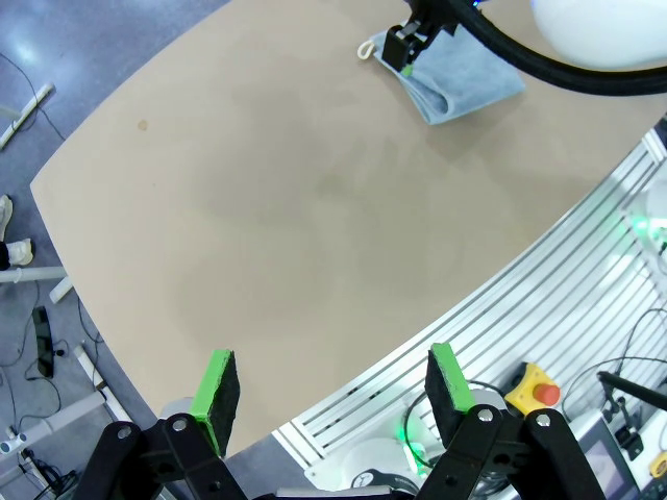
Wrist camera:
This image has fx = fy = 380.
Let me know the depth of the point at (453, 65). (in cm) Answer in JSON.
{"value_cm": 49.7}
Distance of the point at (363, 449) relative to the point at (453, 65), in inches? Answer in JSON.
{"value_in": 25.6}
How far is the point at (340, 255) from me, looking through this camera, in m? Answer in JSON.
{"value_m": 0.506}
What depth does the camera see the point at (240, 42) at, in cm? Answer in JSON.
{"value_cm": 51.3}
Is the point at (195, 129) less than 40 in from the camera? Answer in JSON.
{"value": true}
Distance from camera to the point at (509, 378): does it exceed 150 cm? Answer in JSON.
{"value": false}
